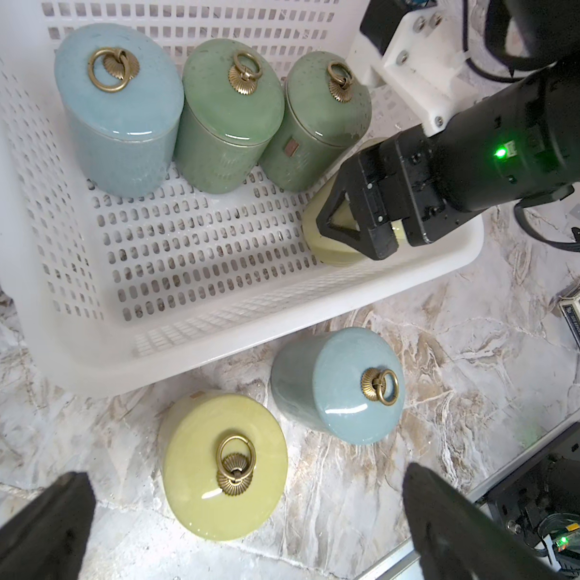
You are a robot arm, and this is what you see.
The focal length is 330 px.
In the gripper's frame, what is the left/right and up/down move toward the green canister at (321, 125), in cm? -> Shift 5.7 cm right and 8.7 cm up.
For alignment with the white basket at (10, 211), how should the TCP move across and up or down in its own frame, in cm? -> You'd move 12.3 cm left and 5.1 cm up.
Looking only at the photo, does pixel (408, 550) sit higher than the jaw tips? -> No.
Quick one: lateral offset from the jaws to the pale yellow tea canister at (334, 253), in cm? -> Probably 8.1 cm right.
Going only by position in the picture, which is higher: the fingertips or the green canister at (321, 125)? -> The green canister at (321, 125) is higher in the picture.
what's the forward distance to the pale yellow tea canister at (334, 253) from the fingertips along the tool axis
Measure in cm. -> Roughly 22.9 cm.
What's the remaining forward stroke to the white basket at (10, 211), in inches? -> Approximately 4.2 in.
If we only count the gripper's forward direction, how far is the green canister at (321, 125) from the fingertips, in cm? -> The green canister at (321, 125) is 22.4 cm ahead.
